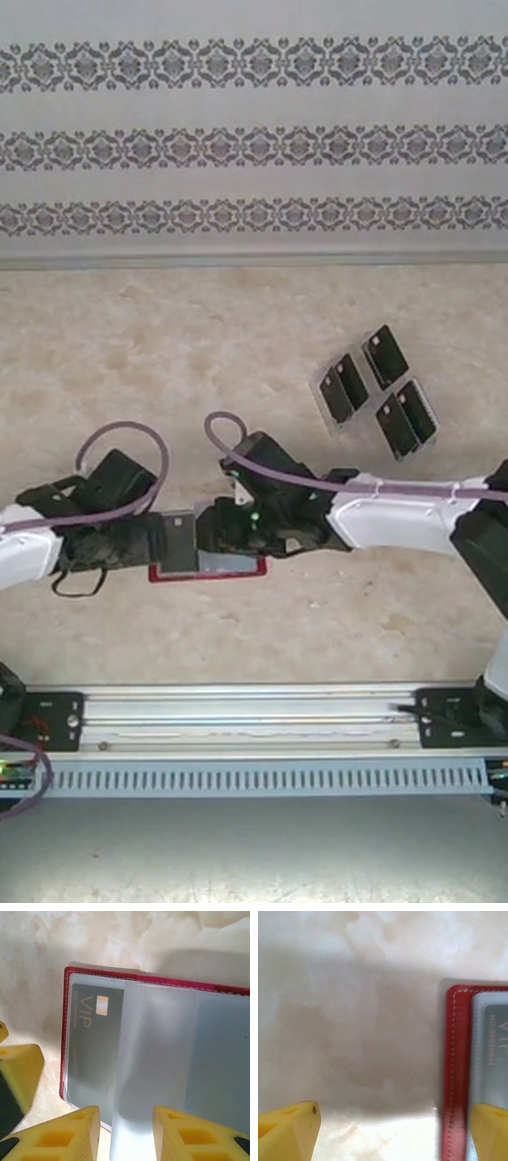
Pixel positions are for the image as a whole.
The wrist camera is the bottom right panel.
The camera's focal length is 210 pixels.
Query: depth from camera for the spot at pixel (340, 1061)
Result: I'd estimate 4.1 inches.
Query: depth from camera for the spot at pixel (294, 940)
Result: I'd estimate 3.8 inches.
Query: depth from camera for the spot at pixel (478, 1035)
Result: I'd estimate 4.0 inches.
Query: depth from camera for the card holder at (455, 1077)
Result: I'd estimate 4.2 inches.
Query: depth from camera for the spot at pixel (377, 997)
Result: I'd estimate 4.0 inches.
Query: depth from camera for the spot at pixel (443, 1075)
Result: I'd estimate 4.3 inches.
